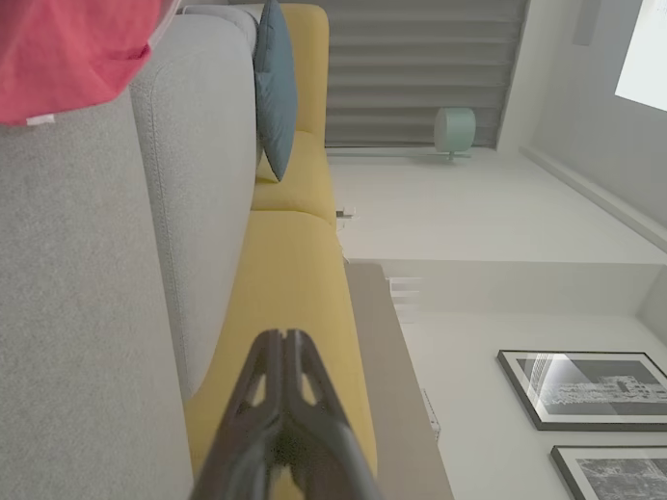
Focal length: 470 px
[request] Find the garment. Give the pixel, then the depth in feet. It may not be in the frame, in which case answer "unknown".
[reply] <0, 23>, 0.4 feet
